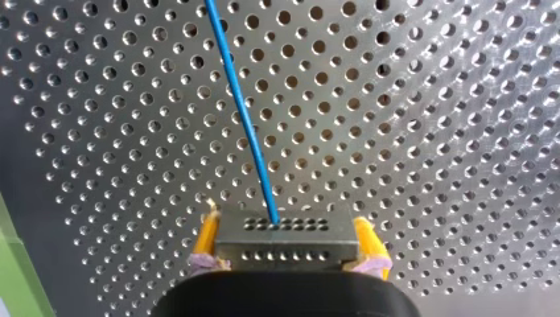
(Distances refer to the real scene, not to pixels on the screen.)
need distance pixel (428, 280) to pixel (107, 31)
A rough figure will do.
=> 305 millimeters
please estimate depth for pixel (235, 140)
A rough figure will do.
=> 285 millimeters
How far back from the lens is pixel (428, 280)? A rough figure will do.
=> 331 millimeters
Give the depth of pixel (107, 31) relative to the camera. A rough figure will do.
=> 256 millimeters
